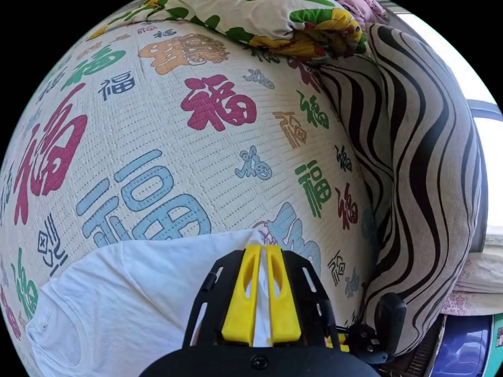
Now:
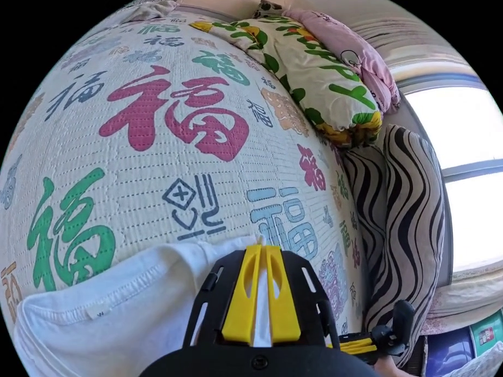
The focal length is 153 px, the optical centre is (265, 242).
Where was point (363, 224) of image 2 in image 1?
[363, 162]
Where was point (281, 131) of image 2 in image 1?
[152, 80]
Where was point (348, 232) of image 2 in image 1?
[325, 178]
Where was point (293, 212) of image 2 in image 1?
[145, 193]
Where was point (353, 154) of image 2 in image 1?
[331, 68]
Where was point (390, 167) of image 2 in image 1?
[385, 74]
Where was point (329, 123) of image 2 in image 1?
[260, 33]
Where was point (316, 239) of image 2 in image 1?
[207, 216]
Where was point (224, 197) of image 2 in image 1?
[61, 228]
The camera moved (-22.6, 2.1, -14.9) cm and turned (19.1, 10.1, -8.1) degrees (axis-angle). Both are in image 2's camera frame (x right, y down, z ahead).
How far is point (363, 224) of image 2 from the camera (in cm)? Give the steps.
Same point in image 1: (363, 162)
Lens distortion: too large to triangulate
Estimated depth ≈ 69.8 cm
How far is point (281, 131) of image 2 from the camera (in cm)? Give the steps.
Same point in image 1: (152, 80)
Lens distortion: too large to triangulate
Estimated depth ≈ 32.7 cm
